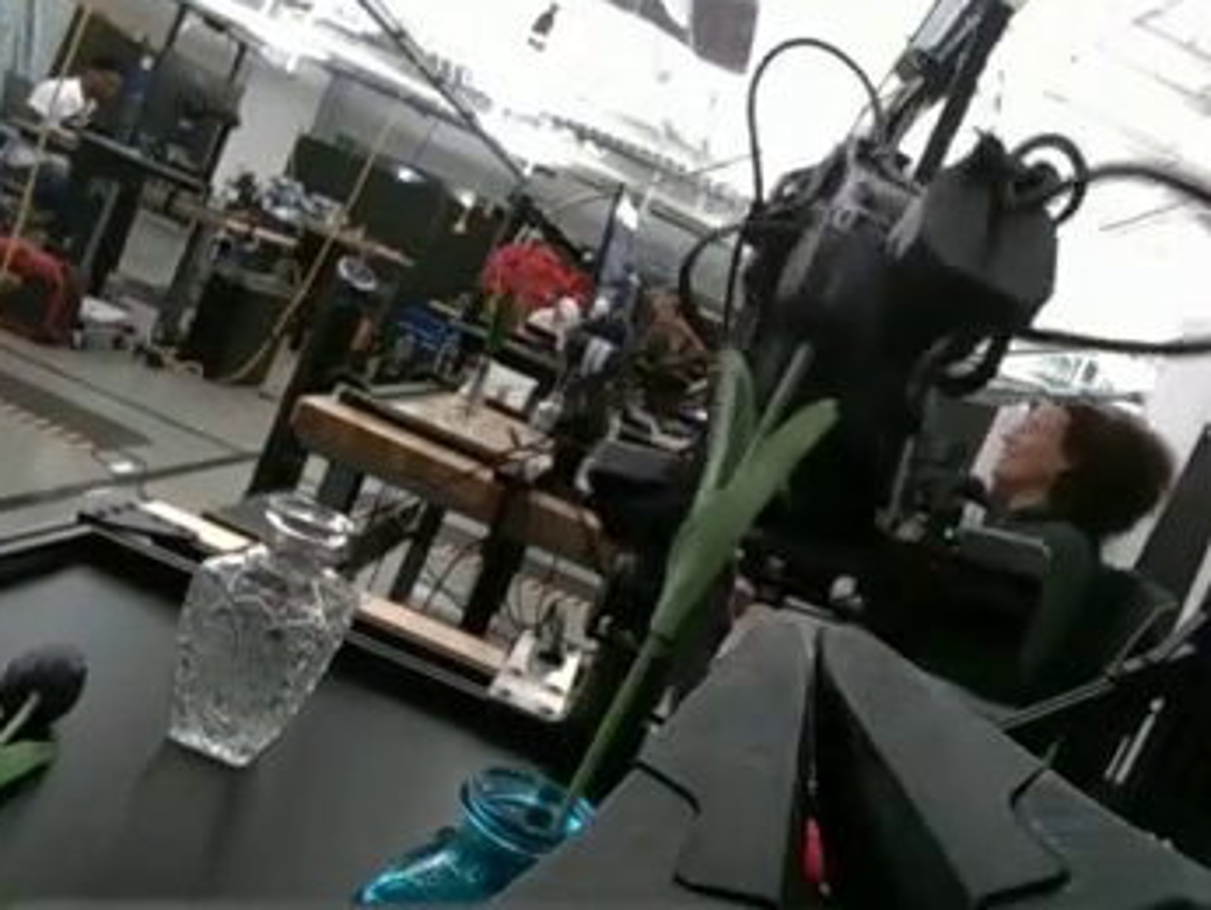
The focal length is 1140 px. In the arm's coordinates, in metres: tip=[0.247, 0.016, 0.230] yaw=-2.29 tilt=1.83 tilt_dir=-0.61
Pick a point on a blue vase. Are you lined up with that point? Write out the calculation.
Blue vase: at (463, 866)
Spot straight below the gripper: below the picture
Error right in the picture ≈ -0.036 m
Error up in the picture ≈ 0.230 m
Picture right, in the arm's axes = (cos(yaw), sin(yaw)) = (cos(-2.29), sin(-2.29)) = (-0.659, -0.752)
Picture up, in the arm's axes = (-sin(yaw), cos(yaw)) = (0.752, -0.659)
Move = error right * picture right + error up * picture up = -0.036 * (-0.659, -0.752) + 0.230 * (0.752, -0.659) = (0.197, -0.124) m
New position = tip + move = (0.247, 0.016) + (0.197, -0.124) = (0.444, -0.108) m
Length of the move = sqrt(0.197^2 + (-0.124)^2) = 0.233 m
Lined up (within 0.02 m)? 0.233 >= 0.02, so no
